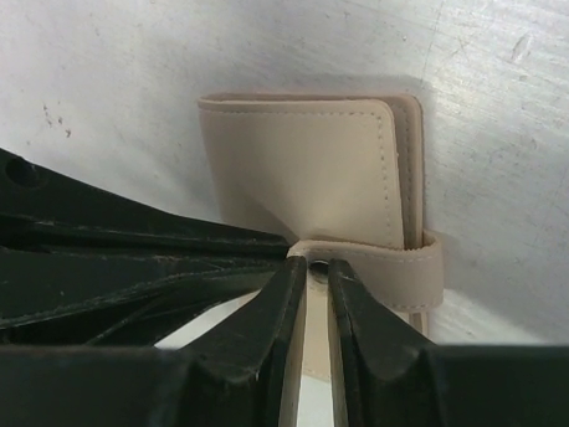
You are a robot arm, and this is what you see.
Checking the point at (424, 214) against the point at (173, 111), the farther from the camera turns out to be the point at (173, 111).
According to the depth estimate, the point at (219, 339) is eight centimetres from the camera.
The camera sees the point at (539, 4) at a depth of ten centimetres.
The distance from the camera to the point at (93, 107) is twenty-three centimetres.
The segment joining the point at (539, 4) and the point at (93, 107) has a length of nineteen centimetres.
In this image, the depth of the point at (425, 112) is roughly thirteen centimetres.
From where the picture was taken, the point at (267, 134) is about fifteen centimetres away.
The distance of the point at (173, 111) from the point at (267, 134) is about six centimetres.
